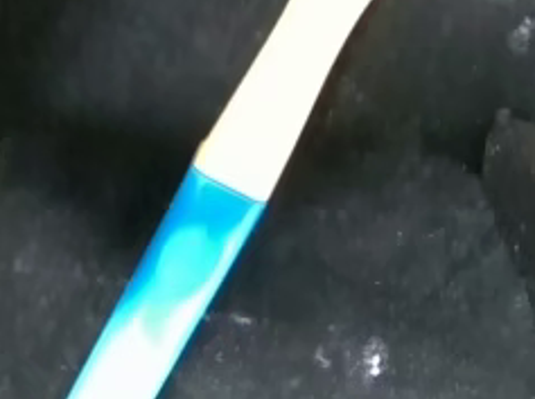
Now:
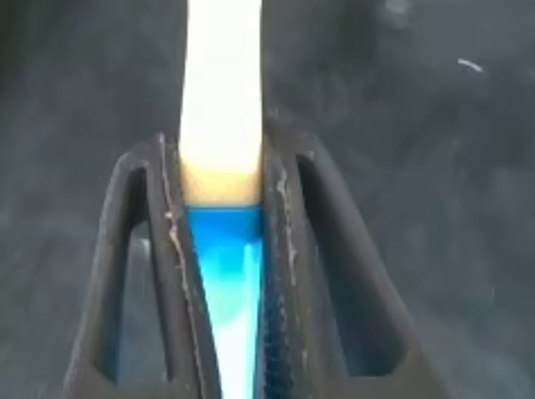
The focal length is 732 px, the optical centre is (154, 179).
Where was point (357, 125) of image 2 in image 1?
[462, 170]
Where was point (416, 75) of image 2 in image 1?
out of view
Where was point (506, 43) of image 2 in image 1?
out of view
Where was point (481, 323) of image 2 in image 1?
out of view
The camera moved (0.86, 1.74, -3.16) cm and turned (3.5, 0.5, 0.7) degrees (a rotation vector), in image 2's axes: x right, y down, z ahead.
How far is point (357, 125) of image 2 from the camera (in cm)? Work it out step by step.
In image 1: (462, 170)
Lens distortion: small
Without the rotation = (462, 170) rotated by (-3.5, -0.5, -0.7) degrees = (455, 211)
Parallax in x = 455 - 357 = 98 px
Pixels from centre = 455 - 154 = 301 px
Depth = (focal length * move right - pixels from centre * move ahead) / parallax = (732 * 0.86 - 301 * (-3.16)) / 98 = (629.52 - (-951.16)) / 98 = 1580.68 / 98 = 16.1 cm
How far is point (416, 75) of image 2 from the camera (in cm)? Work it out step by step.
In image 1: out of view, so can't triangulate
Depth by eye: about 15.4 cm
